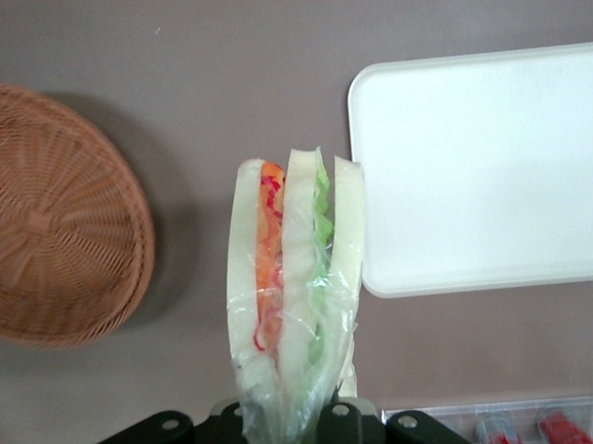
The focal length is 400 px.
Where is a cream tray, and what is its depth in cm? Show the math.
Pixel: (504, 163)
Edges: (500, 52), (520, 285)
Size in pixels = sqrt((520 - 500)^2 + (285 - 52)^2) = 234 px
True size: about 27.3 cm
Depth = focal length * true size / size in pixels = 400 * 27.3 / 234 = 46.7 cm
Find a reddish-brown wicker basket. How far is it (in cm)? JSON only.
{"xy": [64, 222], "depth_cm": 46.5}
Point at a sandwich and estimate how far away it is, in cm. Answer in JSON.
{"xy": [297, 298], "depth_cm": 12.7}
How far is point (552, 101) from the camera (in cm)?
43.1
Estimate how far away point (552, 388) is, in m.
0.55
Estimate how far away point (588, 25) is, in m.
0.41
